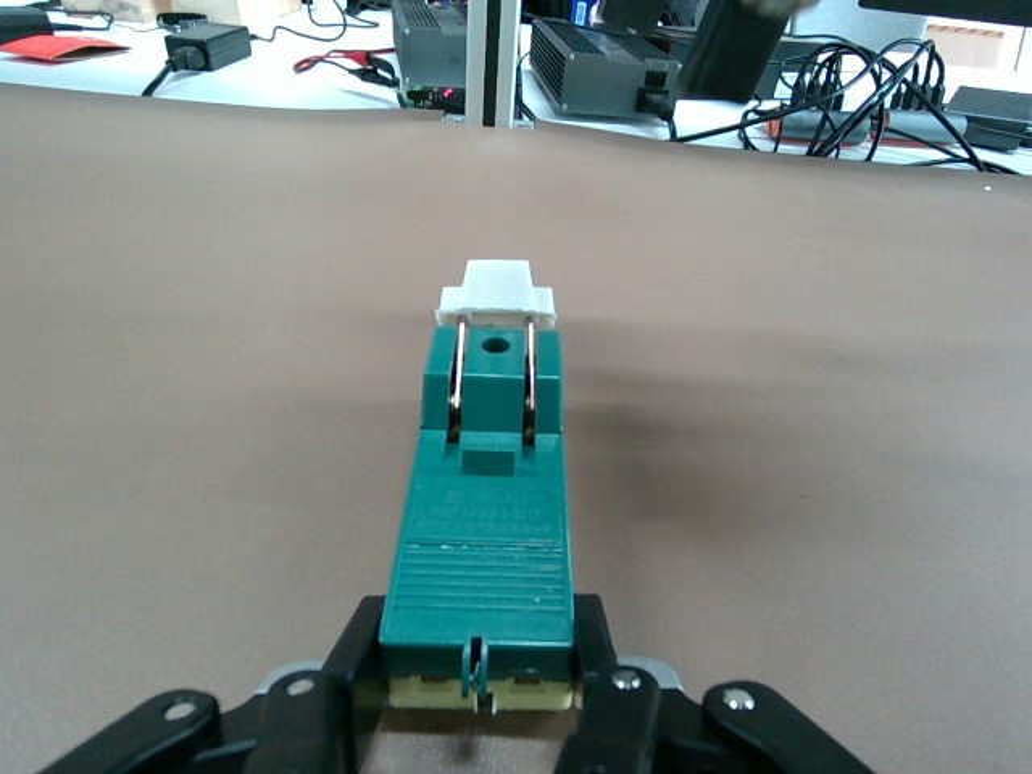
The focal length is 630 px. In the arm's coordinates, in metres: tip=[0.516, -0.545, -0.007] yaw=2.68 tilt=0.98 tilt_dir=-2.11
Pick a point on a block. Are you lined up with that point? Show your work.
Block: pixel (486, 516)
Spot straight below the gripper: (481, 630)
Error right in the image ≈ 0.000 m
Error up in the image ≈ 0.014 m
Image right, in the arm's axes = (cos(yaw), sin(yaw)) = (cos(2.68), sin(2.68)) = (-0.895, 0.445)
Image up, in the arm's axes = (-sin(yaw), cos(yaw)) = (-0.445, -0.895)
Move = error right × image right + error up × image up = 0.000 × (-0.895, 0.445) + 0.014 × (-0.445, -0.895) = (-0.006, -0.013) m
Goal = tip + move = (0.516, -0.545) + (-0.006, -0.013) = (0.510, -0.558) m
Length of the move = √((-0.006)² + (-0.013)²) = 0.014 m
Lined up (within 0.02 m)? 0.014 < 0.02, so yes
